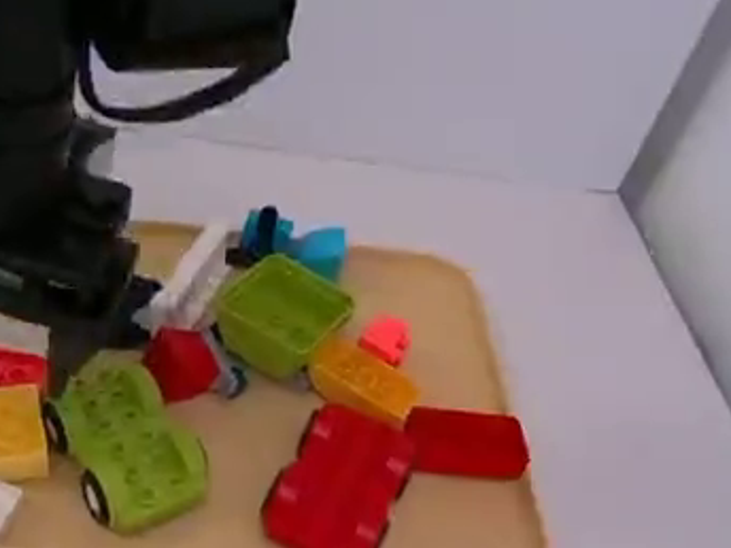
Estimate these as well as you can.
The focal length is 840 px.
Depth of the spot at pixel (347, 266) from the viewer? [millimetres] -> Estimated at 601 millimetres.
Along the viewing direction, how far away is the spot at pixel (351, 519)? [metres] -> That's 0.406 metres.
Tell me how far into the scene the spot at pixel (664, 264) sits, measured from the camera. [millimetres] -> It's roughly 734 millimetres from the lens.
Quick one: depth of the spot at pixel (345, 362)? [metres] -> The spot at pixel (345, 362) sits about 0.491 metres away.
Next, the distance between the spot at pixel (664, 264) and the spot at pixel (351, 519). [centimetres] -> Roughly 43.2 centimetres in a straight line.
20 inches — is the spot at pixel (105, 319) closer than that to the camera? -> yes
